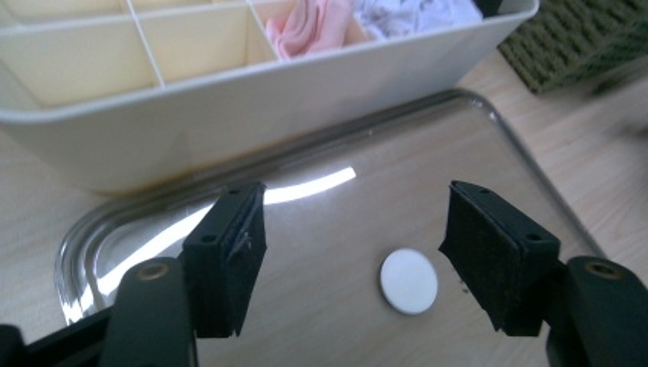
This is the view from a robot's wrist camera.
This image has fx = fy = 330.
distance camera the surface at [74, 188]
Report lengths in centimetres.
Estimated at 16.3 cm.
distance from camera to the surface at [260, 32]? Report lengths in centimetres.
That's 17.6 cm.
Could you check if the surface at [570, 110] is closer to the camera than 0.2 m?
no
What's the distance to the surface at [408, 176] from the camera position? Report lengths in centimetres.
22.1 cm, roughly.
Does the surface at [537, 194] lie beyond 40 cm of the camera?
no
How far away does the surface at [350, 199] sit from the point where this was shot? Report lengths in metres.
It's roughly 0.202 m from the lens.
